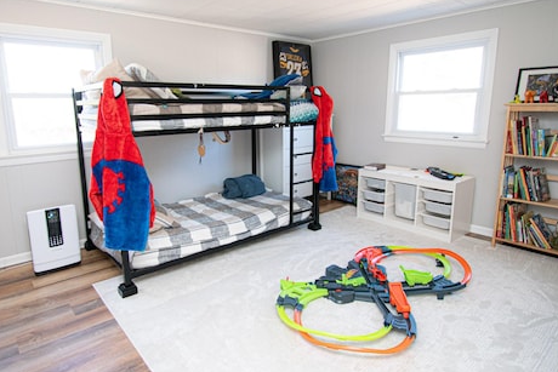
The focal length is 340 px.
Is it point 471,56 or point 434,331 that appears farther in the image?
point 471,56

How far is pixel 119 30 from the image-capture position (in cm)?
333

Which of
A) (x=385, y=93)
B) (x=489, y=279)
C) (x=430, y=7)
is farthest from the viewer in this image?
(x=385, y=93)

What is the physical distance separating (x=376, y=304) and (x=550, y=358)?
0.96m

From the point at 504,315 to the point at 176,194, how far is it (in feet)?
10.7

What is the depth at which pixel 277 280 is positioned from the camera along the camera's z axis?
2898 mm

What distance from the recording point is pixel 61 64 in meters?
3.12

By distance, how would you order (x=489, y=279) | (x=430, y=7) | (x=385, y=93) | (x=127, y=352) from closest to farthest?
(x=127, y=352) → (x=489, y=279) → (x=430, y=7) → (x=385, y=93)

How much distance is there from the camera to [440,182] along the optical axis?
12.4ft

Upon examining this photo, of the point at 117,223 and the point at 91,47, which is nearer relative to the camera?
the point at 117,223

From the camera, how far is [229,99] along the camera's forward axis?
3.04m

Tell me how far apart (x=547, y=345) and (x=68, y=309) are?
125 inches

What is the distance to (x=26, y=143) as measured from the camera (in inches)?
120

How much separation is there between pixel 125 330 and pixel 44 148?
1973 mm

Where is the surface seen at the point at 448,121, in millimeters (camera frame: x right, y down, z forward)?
(1952, -761, 4145)

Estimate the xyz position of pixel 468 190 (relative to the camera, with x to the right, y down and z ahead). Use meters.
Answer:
(2.03, 0.04, 3.90)

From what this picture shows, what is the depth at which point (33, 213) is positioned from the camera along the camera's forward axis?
282 cm

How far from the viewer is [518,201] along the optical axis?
349 centimetres

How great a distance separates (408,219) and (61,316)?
3.56 metres

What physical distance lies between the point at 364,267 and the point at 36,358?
93.3 inches

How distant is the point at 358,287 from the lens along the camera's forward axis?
268 cm

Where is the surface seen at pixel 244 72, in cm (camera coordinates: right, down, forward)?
(-48, -155, 454)

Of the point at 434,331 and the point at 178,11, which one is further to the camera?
the point at 178,11
